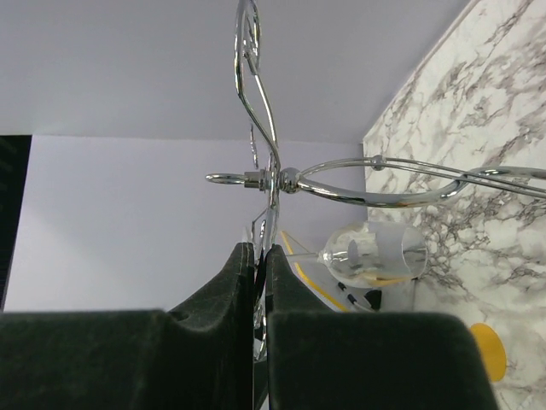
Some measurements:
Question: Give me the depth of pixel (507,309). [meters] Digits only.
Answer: 0.426

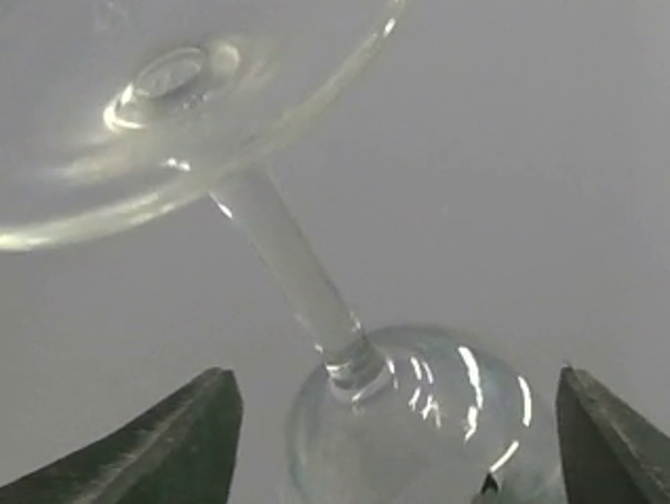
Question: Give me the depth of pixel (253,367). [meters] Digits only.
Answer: 0.575

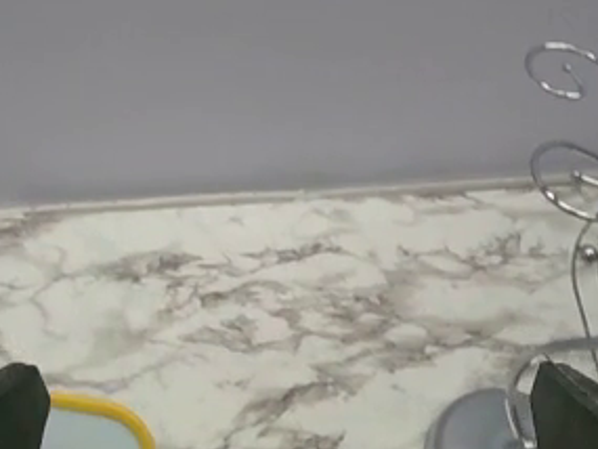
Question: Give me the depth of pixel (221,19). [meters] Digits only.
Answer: 0.727

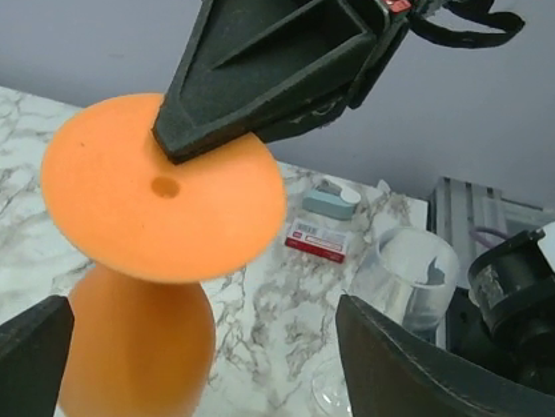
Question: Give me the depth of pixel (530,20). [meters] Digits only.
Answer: 0.618

